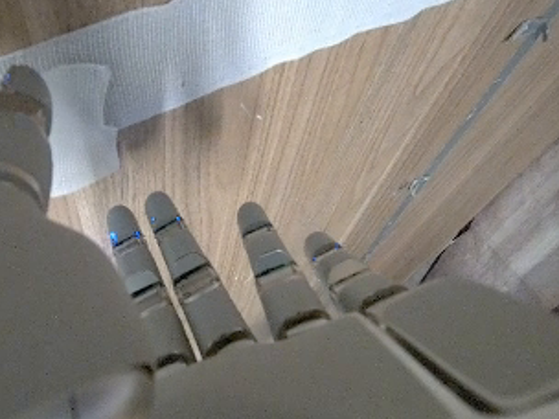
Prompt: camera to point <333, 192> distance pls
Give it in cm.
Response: About 40 centimeters

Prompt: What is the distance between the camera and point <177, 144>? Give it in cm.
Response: About 23 centimeters

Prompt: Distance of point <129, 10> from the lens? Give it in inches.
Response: About 6 inches

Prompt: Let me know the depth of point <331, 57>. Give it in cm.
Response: About 26 centimeters

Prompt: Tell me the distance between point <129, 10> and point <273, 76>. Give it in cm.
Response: About 10 centimeters

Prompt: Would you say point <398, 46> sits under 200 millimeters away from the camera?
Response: No

